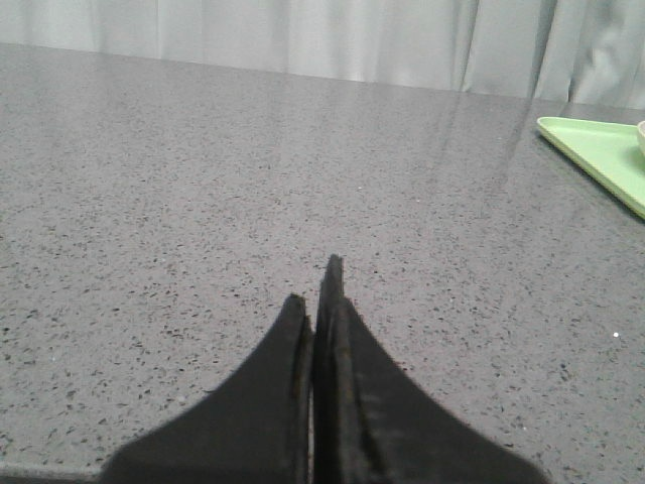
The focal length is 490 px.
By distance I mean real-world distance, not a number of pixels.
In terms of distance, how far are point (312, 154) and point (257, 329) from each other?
0.24 meters

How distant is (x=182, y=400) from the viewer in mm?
186

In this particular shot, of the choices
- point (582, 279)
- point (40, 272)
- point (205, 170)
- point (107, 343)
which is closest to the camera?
point (107, 343)

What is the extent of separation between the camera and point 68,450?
0.16m

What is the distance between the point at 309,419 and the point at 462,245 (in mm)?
235

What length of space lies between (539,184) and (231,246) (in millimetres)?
282

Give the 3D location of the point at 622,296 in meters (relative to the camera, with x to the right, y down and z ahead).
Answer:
(0.168, 0.044, 0.281)

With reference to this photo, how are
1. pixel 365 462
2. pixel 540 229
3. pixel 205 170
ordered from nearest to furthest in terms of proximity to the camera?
pixel 365 462, pixel 540 229, pixel 205 170

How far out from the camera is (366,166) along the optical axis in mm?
425

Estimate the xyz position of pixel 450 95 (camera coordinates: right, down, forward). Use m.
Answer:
(0.185, -0.180, 0.720)

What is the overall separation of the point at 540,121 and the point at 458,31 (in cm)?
21.3

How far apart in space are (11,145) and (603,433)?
423mm

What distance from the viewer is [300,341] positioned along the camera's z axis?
0.10m

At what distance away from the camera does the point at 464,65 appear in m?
0.73

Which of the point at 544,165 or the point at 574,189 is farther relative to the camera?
the point at 544,165

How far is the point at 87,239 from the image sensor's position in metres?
0.28

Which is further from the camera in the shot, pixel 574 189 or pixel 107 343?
pixel 574 189

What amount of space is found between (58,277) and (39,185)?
116 millimetres

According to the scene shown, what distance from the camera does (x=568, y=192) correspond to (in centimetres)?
41.7

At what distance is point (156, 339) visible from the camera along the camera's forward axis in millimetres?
213

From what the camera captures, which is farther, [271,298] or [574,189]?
[574,189]

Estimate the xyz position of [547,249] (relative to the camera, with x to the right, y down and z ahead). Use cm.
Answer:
(14.5, 1.9, 32.2)

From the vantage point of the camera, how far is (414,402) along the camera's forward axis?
0.243ft
